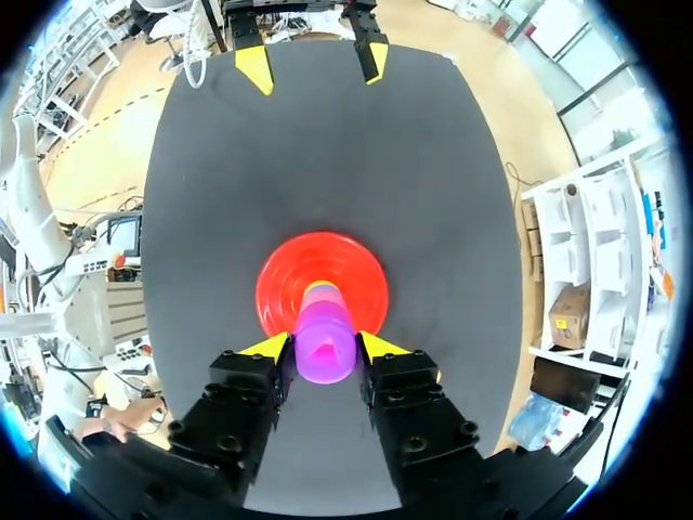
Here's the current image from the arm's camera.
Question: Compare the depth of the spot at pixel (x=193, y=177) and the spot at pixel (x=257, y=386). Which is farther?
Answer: The spot at pixel (x=193, y=177) is the more distant one.

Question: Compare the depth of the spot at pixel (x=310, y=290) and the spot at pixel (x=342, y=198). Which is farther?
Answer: The spot at pixel (x=342, y=198) is the more distant one.

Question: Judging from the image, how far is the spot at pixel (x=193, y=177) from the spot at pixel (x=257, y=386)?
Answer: Roughly 0.34 meters in a straight line.

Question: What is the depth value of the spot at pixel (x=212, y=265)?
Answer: About 0.29 meters.

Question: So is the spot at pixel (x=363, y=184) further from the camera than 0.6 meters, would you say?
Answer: No

